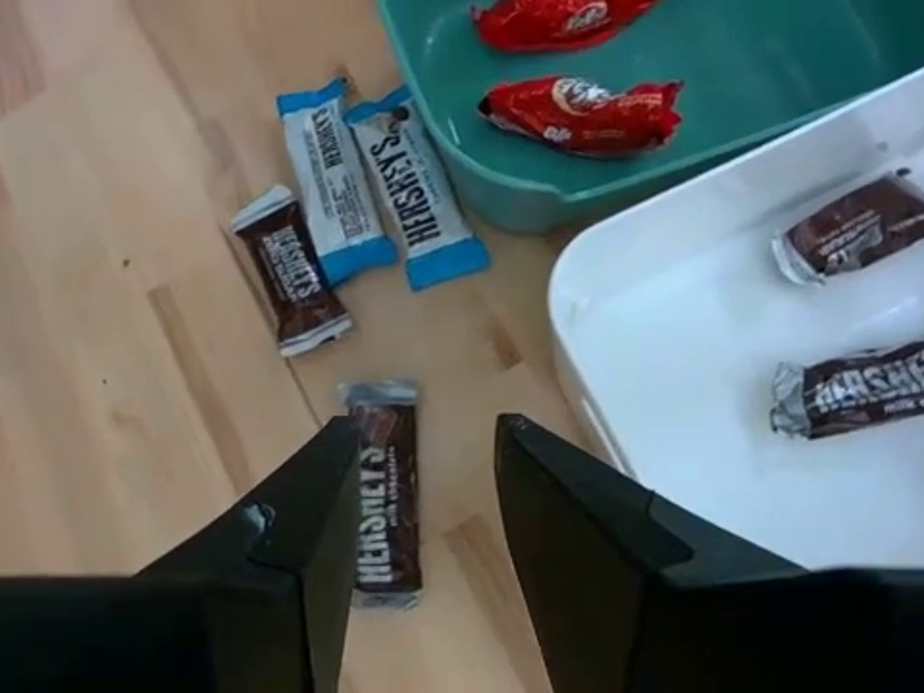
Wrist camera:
> If a grasp were aimed at the exact centre of this view, on which side of the gripper would the white plastic bin at (x=680, y=316) be, left or right?
Right.
> If I put my fingers on the left side of the red candy at (x=599, y=124), from the camera's view, are they between the red candy at (x=599, y=124) and the dark brown candy bar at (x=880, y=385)?
No.
> If you stood behind the camera looking the way it points, which hand would be on the side of the white plastic bin at (x=680, y=316): right or left?
Right.
> If the arm picks up objects in order from the right of the image to the left, which does it grab first, the red candy at (x=599, y=124) or the dark brown candy bar?
The dark brown candy bar.
> Were the photo printed and hung upside down on a wall, which of the dark brown candy bar or the red candy at (x=599, y=124) would be seen nearer the floor?
The red candy.
